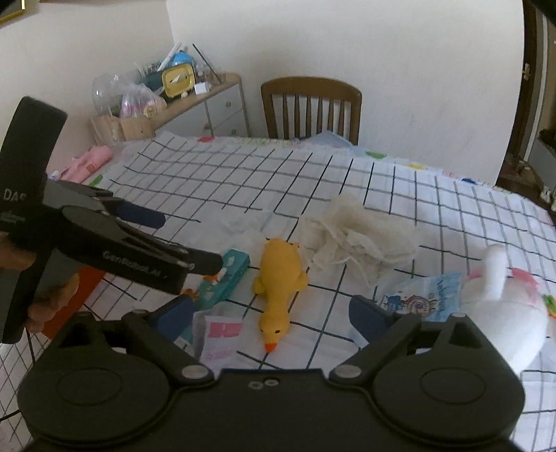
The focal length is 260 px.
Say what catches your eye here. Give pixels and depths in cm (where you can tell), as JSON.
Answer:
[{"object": "blue printed packet", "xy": [420, 296], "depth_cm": 21.6}, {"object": "teal tissue pack", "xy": [228, 275], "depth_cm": 26.0}, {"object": "checked tablecloth", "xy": [243, 167], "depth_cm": 45.3}, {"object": "crumpled gauze cloth", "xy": [361, 233], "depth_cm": 26.0}, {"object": "yellow plush duck", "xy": [278, 278], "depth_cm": 24.4}, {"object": "white plush rabbit", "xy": [504, 306]}]

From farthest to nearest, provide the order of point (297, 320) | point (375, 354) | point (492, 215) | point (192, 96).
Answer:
point (192, 96), point (492, 215), point (297, 320), point (375, 354)

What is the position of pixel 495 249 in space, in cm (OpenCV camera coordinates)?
(16.0, 0.9, 13.6)

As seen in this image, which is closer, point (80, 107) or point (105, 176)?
point (105, 176)

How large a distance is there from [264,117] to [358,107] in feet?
1.658

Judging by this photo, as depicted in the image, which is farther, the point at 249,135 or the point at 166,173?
the point at 249,135

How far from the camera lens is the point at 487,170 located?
88.6 centimetres

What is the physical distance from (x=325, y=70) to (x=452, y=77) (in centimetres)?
54.7

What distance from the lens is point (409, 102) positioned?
2.833ft

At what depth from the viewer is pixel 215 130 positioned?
3.195 ft

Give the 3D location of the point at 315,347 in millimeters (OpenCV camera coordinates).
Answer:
(37, 99, 215)

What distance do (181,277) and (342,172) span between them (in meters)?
0.341

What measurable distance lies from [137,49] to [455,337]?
4.325 feet

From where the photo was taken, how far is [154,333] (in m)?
0.071

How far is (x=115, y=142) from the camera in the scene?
69.4 cm

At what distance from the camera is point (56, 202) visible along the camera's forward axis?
4.29 inches

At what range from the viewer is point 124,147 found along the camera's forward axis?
656 millimetres

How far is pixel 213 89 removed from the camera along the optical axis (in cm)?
92.9
